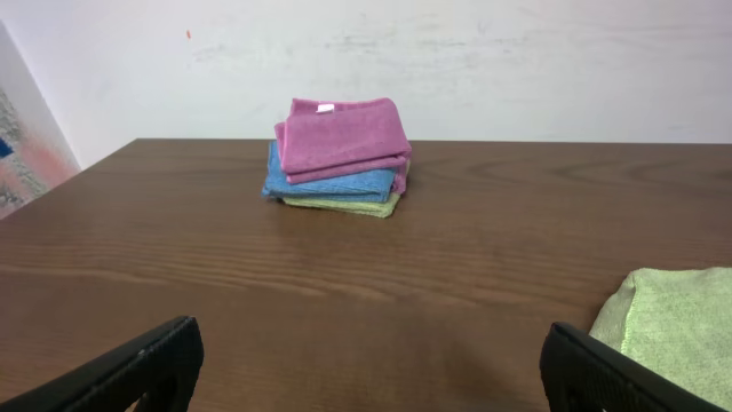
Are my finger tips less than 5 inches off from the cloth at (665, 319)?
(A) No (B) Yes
(A)
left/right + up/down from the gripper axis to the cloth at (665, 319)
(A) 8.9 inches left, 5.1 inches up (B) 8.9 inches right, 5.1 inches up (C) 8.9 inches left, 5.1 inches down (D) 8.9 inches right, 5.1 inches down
(D)
